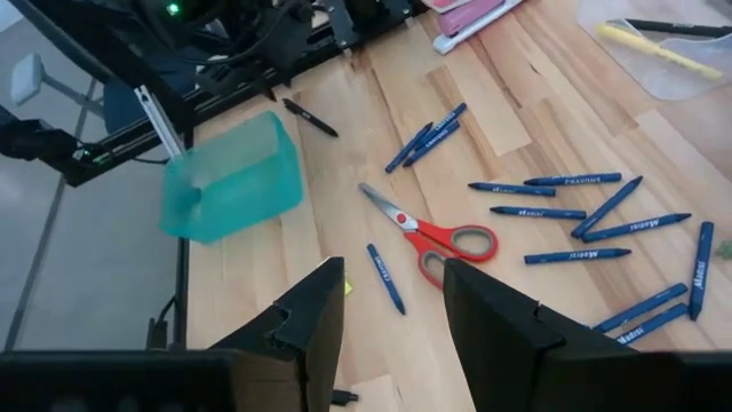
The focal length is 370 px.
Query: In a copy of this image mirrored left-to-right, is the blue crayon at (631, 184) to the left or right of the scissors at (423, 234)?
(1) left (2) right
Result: (1)
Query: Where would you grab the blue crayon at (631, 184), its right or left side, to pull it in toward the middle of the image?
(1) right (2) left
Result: (2)
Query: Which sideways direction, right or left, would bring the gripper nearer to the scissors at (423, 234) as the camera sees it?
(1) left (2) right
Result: (2)
